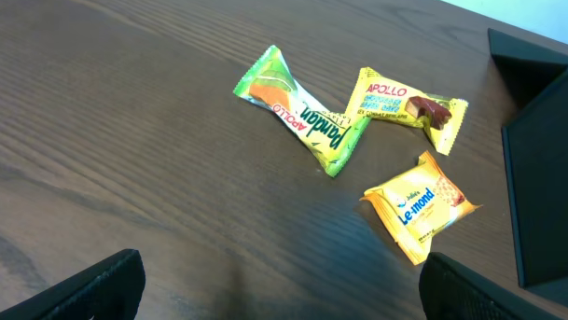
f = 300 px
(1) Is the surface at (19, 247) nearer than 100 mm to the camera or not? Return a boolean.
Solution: False
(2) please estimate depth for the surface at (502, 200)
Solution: 268 mm.
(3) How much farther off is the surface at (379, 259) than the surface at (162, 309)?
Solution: 41 mm.
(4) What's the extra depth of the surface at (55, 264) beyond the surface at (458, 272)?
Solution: 102 mm.
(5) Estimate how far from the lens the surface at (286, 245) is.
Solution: 211 mm.
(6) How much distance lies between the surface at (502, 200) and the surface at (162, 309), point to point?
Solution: 286 mm.
